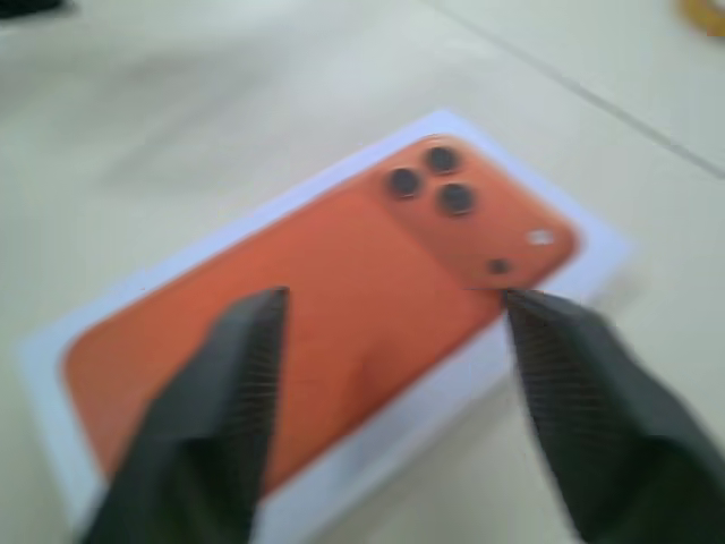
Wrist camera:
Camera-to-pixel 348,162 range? ~7.6 inches
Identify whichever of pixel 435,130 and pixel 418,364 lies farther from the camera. pixel 435,130
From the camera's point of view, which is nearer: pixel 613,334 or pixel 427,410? pixel 613,334
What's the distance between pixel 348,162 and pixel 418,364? ~4.0 inches
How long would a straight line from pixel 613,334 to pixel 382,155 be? ~5.4 inches
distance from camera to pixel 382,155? ~7.6 inches
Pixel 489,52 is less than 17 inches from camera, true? yep
